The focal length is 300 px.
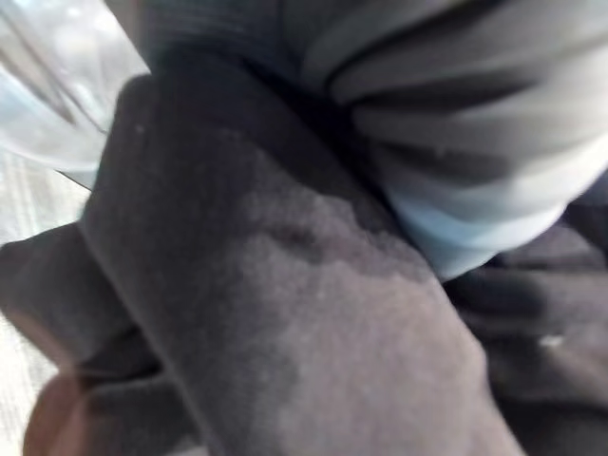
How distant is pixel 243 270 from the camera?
0.087 meters

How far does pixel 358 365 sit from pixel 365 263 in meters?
0.027

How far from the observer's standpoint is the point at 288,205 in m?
0.077

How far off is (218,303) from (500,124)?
8.4 centimetres

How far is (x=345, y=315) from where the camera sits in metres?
0.081

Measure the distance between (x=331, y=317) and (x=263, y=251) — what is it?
0.026m

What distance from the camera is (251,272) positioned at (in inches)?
3.36

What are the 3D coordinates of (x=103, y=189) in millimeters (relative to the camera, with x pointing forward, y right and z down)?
(93, -65, -18)

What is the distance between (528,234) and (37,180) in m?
0.754

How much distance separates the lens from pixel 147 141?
8.6 cm

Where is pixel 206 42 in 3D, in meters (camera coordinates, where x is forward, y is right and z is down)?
(0.075, -0.026, -0.051)

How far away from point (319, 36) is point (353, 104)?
0.054 feet

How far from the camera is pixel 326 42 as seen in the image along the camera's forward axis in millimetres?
62

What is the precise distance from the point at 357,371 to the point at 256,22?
91 millimetres

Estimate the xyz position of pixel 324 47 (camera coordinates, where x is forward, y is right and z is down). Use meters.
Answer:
(0.063, 0.003, -0.042)

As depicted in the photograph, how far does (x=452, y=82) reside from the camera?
6.1cm

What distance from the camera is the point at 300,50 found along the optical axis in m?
0.068

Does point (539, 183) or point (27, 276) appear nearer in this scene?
point (539, 183)

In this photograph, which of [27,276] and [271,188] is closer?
[271,188]

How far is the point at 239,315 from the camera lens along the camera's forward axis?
0.285ft
